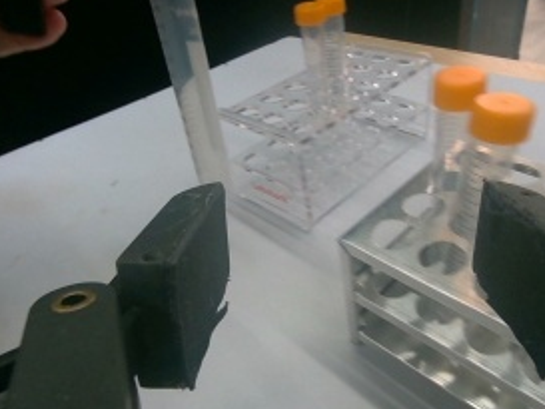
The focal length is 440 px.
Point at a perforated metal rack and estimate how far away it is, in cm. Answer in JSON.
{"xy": [426, 320], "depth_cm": 18.6}
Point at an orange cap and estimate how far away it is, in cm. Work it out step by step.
Position in the image: (506, 110)
Opposite edges: (475, 111), (529, 124)
Size in the image = √((529 - 475)² + (124 - 111)²) = 56 px
True size ≈ 1.8 cm
Depth = focal length · true size / size in the image = 440 · 1.8 / 56 = 14.1 cm
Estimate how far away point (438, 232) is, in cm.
18.2
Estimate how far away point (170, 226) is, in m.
0.08
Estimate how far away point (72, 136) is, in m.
0.46
